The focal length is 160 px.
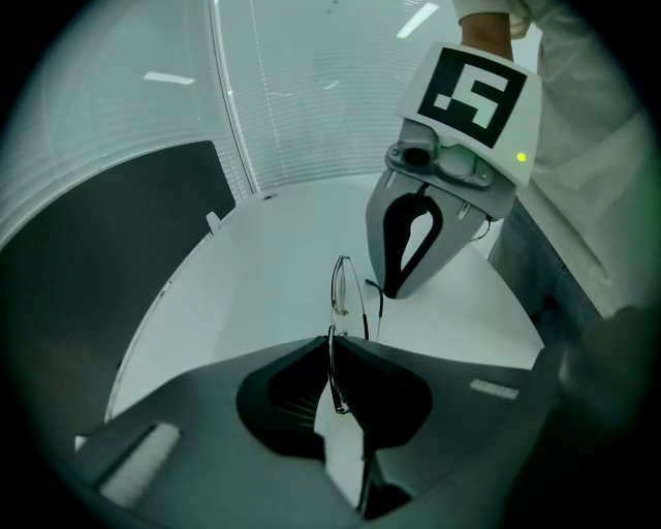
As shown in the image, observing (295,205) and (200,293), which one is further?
(295,205)

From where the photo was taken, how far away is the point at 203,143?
31.1 centimetres

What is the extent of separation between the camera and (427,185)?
103 mm

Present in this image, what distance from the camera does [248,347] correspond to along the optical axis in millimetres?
149

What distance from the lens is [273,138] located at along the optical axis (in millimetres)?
546

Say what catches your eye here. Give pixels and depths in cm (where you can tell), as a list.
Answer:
- glasses [340, 288]
- tabletop [270, 270]: 24.4 cm

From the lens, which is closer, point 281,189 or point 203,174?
point 203,174

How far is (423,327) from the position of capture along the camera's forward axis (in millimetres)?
145

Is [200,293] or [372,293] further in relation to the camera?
[200,293]

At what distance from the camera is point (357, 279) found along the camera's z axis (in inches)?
8.18

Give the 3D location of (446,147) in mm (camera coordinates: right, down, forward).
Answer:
(77, -77, 76)

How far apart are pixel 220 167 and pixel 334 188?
394 mm

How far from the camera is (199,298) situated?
0.694ft

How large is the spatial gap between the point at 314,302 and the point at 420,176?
17.0 cm

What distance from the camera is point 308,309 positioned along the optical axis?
0.596ft

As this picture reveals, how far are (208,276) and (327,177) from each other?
61.5 centimetres

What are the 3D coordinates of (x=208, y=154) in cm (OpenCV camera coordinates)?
(-36.5, -32.1, 33.6)

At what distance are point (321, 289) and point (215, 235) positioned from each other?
386 millimetres
